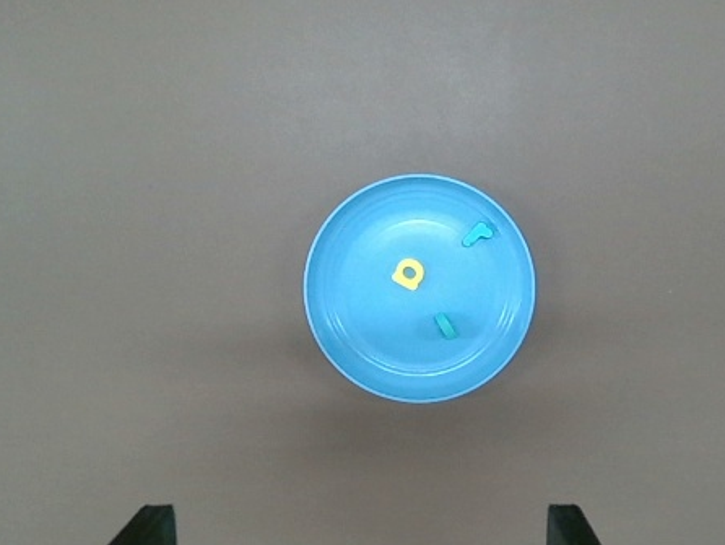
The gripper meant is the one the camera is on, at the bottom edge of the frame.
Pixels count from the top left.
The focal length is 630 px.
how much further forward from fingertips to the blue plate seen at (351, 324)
Around 39 cm.
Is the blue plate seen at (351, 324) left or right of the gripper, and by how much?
Left by 4 cm.
